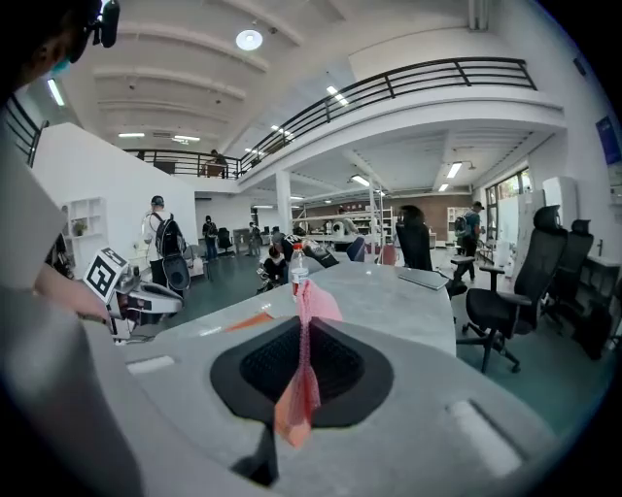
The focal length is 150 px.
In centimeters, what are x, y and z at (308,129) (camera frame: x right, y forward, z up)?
(2.1, 277.7, 256.2)

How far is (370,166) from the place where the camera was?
3554 millimetres

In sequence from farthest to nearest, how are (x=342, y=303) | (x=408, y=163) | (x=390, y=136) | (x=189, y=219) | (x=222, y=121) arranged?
(x=222, y=121) > (x=408, y=163) > (x=189, y=219) > (x=390, y=136) > (x=342, y=303)

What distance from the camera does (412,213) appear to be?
1002 millimetres

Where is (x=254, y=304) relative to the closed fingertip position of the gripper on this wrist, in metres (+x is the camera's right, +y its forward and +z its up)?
(-0.202, 0.428, -0.180)

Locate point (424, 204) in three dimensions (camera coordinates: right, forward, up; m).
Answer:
(4.501, 4.711, 1.569)

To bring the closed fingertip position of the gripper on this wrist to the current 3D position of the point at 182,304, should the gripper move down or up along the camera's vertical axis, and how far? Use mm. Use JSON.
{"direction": "down", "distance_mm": 63}

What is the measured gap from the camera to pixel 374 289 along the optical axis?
0.60 m

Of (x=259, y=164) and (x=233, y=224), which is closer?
(x=259, y=164)

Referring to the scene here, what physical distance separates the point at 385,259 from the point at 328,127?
262.3 cm

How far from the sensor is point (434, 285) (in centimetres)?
51.9

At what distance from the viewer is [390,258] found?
2.56 meters

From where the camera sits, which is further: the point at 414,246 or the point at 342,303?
the point at 414,246

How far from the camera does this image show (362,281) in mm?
706

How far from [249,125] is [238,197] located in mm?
2726

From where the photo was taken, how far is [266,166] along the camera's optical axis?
3.48m

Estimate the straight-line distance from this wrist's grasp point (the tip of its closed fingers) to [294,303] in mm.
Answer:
465

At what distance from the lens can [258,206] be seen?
5541 millimetres

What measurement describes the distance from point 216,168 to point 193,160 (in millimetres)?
834

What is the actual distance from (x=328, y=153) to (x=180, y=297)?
9.732 ft

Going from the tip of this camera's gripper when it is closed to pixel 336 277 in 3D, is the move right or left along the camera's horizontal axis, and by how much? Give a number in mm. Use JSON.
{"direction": "right", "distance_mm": 166}

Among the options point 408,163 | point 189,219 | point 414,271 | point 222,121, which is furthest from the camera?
point 222,121

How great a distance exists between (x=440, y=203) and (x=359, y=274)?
6.06 meters

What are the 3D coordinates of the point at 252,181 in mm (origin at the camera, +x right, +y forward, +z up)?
(-1682, 4117, 1943)

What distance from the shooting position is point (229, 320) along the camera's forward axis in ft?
1.38

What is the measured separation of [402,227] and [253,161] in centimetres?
493.1

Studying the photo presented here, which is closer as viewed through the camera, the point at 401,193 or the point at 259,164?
the point at 259,164
